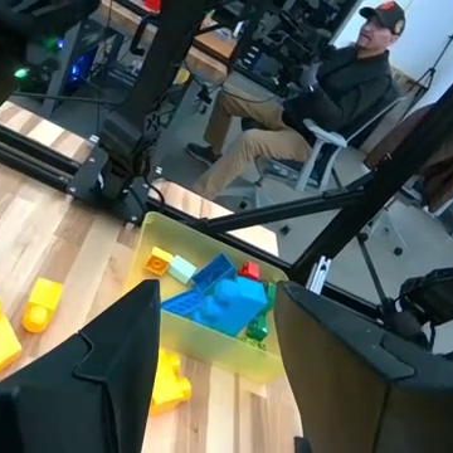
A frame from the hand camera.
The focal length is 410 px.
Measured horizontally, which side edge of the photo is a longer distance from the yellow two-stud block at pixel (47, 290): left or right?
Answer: right
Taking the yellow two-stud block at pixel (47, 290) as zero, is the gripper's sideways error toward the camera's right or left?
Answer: right
